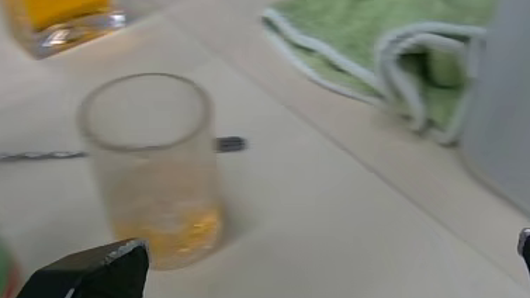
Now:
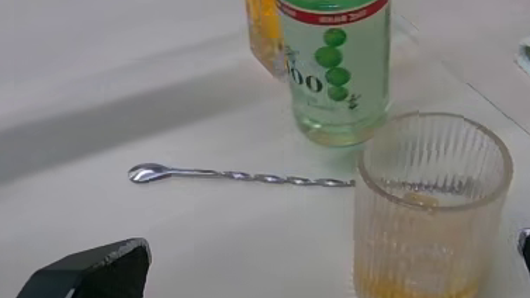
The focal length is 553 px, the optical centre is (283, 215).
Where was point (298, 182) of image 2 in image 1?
[60, 155]
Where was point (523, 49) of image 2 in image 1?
[262, 20]
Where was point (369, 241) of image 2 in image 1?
[108, 191]
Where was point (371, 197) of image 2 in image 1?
[101, 155]
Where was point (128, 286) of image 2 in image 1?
on the gripper
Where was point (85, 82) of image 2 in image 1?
out of view
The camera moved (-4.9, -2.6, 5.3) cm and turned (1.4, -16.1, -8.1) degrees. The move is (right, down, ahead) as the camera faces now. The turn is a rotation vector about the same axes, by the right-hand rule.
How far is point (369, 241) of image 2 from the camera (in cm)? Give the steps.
Same point in image 1: (108, 191)
Lens distortion: small
Corrected for the turn = (108, 191) rotated by (-1.4, 16.1, 8.1) degrees = (272, 193)
Parallax in x = 272 − 369 = -97 px
Pixels from centre = 272 − 283 = -11 px
Depth = (focal length × move right − pixels from centre × move ahead) ÷ parallax = (553 × (-4.9) − (-11) × 5.3) ÷ (-97) = (-2709.7 − (-58.3)) ÷ (-97) = -2651.4 ÷ (-97) = 27.3 cm
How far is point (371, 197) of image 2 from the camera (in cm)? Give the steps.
Same point in image 1: (101, 155)
Lens distortion: small
Corrected for the turn = (101, 155) rotated by (-1.4, 16.1, 8.1) degrees = (271, 158)
Parallax in x = 271 − 371 = -100 px
Pixels from centre = 271 − 283 = -12 px
Depth = (focal length × move right − pixels from centre × move ahead) ÷ parallax = (553 × (-4.9) − (-12) × 5.3) ÷ (-100) = (-2709.7 − (-63.6)) ÷ (-100) = -2646.1 ÷ (-100) = 26.5 cm
